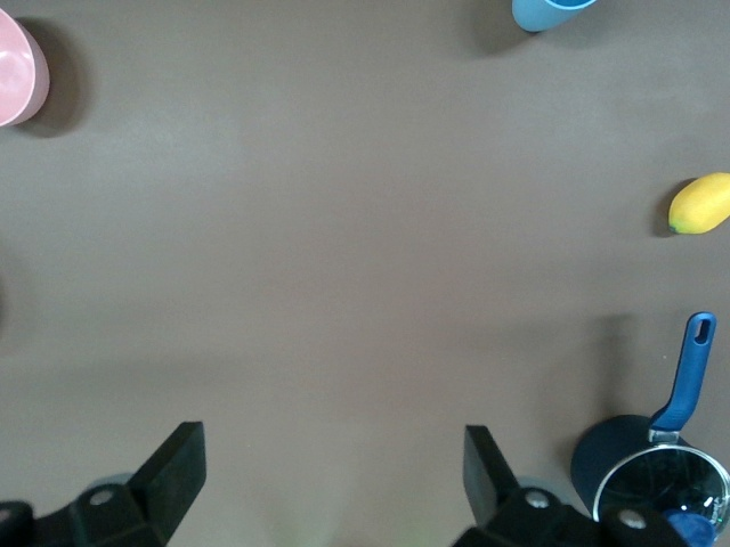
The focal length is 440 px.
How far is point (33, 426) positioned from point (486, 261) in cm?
68.0

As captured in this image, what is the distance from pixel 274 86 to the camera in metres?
0.532

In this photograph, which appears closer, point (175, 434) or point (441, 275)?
point (175, 434)

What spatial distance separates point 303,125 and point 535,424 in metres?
0.509

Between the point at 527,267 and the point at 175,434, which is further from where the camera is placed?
the point at 527,267

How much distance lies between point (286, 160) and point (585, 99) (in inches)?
14.62

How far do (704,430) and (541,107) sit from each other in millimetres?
504

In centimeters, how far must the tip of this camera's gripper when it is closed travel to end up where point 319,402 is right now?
46.8

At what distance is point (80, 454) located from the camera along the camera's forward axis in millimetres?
637

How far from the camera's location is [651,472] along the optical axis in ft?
1.879

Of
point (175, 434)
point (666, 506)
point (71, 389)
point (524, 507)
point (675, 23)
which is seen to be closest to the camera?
point (524, 507)

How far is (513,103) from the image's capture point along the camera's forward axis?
1.746 feet

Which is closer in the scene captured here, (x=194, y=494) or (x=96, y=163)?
(x=194, y=494)

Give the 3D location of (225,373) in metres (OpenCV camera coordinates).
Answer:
(-0.197, 0.135, 0.607)

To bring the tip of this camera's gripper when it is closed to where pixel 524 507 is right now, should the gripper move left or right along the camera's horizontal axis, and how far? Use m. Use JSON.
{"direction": "right", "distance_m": 0.047}

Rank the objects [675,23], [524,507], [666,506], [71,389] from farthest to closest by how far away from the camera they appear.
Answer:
[71,389] > [666,506] > [675,23] > [524,507]

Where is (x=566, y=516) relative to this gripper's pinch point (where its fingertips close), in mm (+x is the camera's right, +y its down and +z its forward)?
(57, -4, -63)

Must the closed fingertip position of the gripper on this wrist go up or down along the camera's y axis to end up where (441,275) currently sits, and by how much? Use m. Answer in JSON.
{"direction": "up", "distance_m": 0.060}

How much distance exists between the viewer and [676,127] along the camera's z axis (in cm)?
53.5

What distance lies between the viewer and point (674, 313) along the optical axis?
1.907ft

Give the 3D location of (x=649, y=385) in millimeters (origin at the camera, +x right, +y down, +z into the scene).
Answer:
(388, 152, 602)

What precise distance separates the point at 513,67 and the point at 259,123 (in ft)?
1.032

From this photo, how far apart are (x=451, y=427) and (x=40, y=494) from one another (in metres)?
0.615

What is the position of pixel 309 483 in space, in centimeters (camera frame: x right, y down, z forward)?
(-8.5, 30.4, 64.1)

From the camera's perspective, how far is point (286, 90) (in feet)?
1.748

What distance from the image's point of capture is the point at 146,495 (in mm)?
113

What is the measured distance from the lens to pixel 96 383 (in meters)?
0.615
